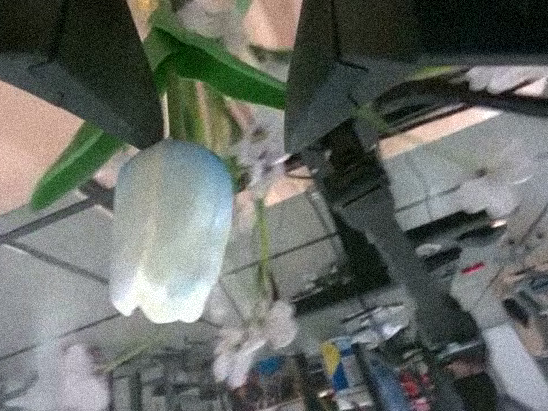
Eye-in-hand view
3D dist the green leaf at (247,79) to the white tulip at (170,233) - 0.071 metres
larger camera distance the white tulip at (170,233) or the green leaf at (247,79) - The green leaf
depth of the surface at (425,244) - 0.948 metres
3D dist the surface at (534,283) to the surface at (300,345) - 4.013 metres
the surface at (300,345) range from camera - 1.241 metres
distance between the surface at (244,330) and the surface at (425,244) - 0.846 metres
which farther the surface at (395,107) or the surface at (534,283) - The surface at (534,283)
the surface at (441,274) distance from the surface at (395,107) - 0.696 metres
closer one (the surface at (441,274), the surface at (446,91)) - The surface at (446,91)
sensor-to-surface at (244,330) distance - 0.202 metres
